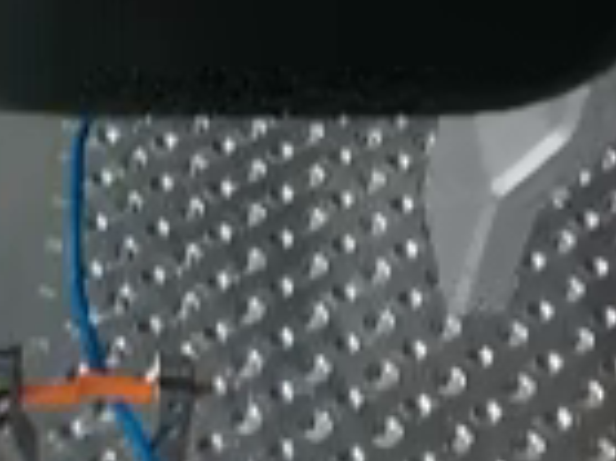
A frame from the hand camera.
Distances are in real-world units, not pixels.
Pixel [170, 183] and pixel [24, 250] are 6 cm apart.
From where the picture was taken, pixel [587, 250] is about 45 cm away.
The scene depth at pixel [383, 290] is 43 cm.
In camera coordinates, pixel [55, 214] has a depth of 43 cm.
Pixel [55, 214] lies at a distance from pixel [511, 427] of about 15 cm.
Going straight from pixel [587, 250] to pixel [276, 223] covers 10 cm.
